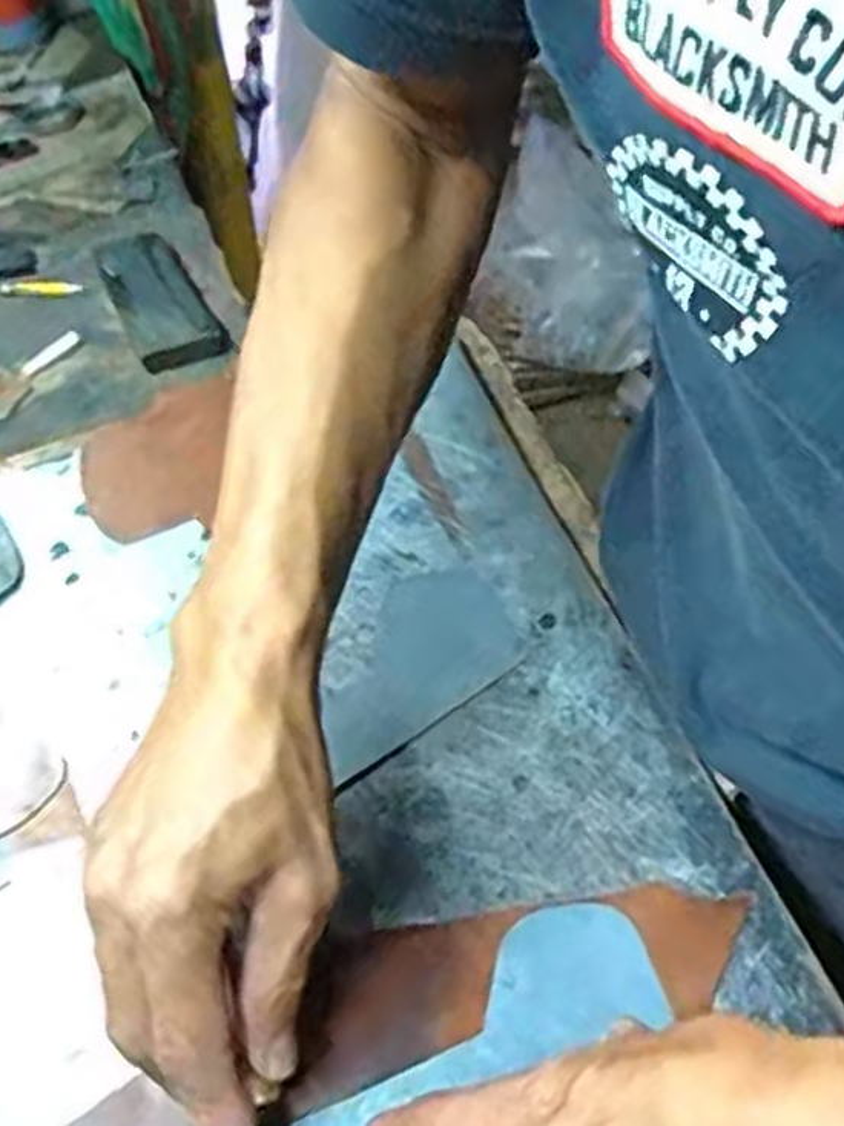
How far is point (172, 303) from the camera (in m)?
0.690
